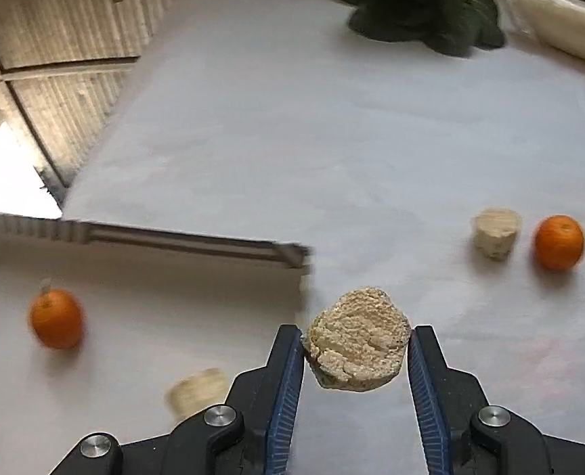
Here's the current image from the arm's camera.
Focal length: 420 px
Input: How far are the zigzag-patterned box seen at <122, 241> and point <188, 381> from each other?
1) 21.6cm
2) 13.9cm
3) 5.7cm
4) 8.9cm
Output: 4
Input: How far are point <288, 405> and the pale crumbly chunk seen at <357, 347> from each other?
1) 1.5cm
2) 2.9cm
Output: 2
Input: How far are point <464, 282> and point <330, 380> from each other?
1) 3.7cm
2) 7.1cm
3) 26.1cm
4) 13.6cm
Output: 4
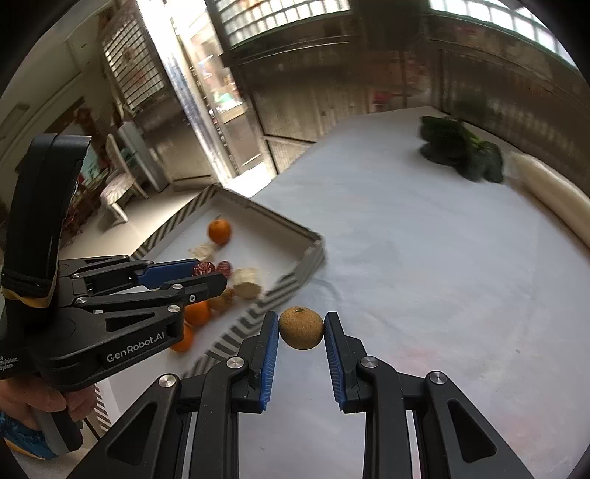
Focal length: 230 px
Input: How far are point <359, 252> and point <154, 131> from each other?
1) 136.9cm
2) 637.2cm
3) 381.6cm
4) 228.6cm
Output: 4
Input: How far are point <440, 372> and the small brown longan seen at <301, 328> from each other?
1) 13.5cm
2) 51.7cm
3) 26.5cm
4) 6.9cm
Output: 4
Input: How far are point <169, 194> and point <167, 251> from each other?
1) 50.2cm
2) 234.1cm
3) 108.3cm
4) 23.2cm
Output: 2
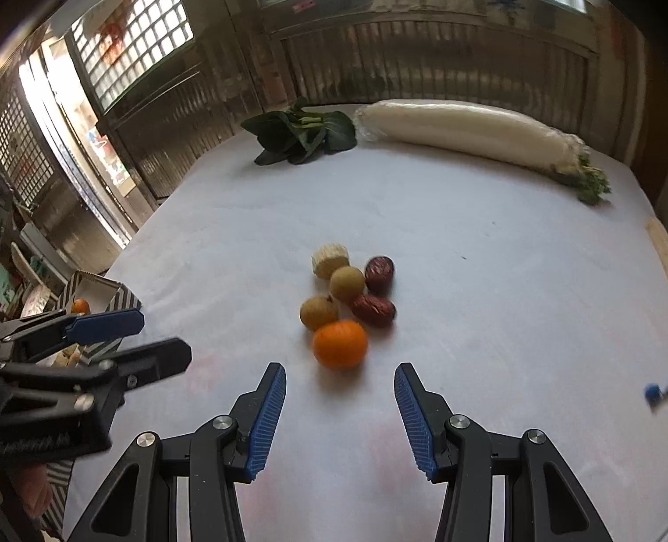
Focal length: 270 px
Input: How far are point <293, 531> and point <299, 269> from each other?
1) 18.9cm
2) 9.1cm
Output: 1
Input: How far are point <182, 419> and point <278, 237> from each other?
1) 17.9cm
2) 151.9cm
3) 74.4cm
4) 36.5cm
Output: 1
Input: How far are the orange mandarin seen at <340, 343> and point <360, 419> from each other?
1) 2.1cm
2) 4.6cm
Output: 2
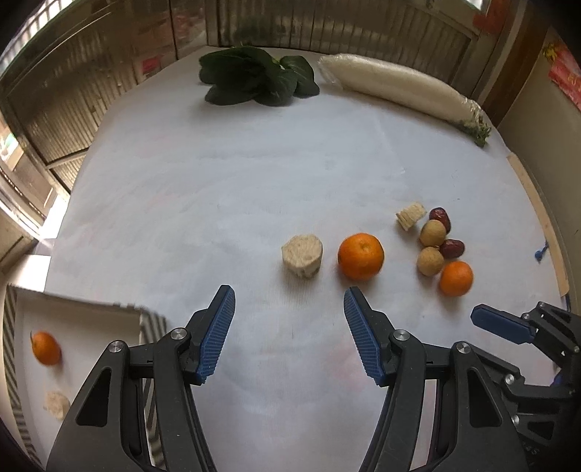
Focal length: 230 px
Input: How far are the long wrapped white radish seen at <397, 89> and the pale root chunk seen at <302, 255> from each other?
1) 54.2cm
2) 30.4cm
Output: 2
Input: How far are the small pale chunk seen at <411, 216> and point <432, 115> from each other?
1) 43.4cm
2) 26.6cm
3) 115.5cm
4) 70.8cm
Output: 2
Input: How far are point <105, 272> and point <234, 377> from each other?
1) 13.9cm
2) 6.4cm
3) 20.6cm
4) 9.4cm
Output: 1
